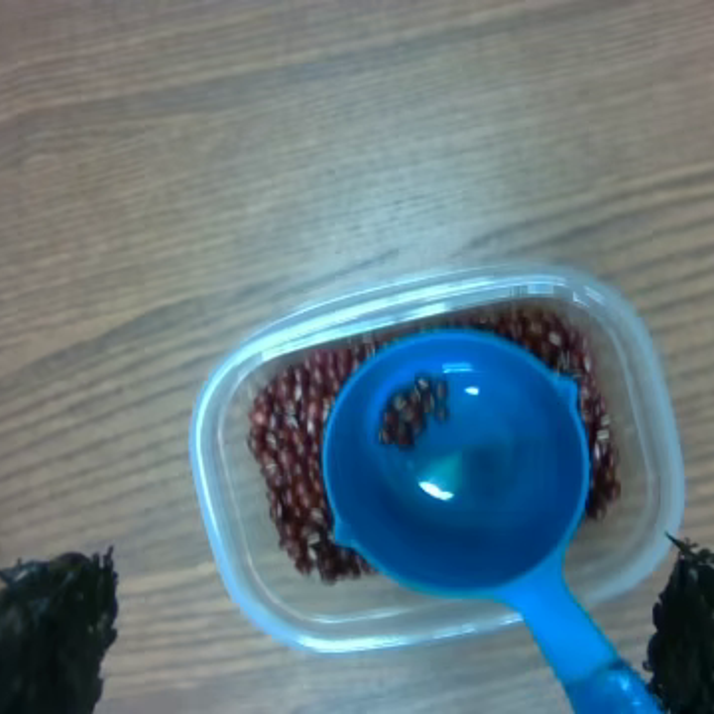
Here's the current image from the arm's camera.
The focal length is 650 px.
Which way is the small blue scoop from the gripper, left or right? right
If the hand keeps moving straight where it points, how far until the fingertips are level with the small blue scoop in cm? 13.2
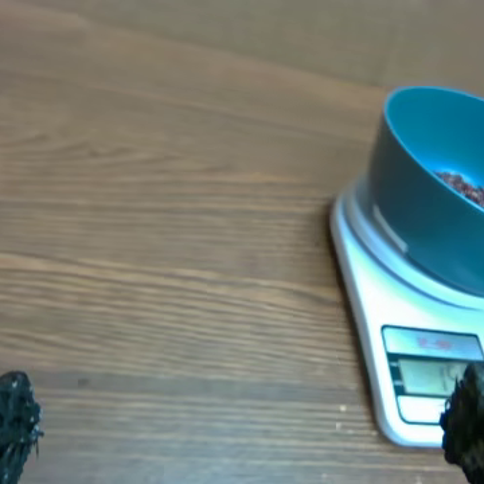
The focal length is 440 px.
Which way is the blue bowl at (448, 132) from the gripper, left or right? right
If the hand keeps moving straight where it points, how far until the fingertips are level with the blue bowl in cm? 26.7
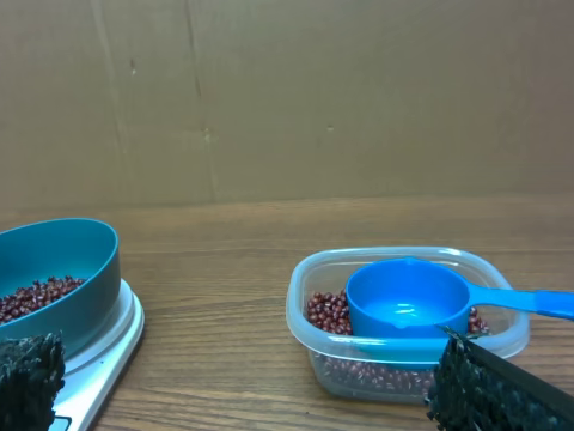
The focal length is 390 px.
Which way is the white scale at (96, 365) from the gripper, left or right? left
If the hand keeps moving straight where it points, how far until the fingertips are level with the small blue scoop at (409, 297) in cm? 19.4
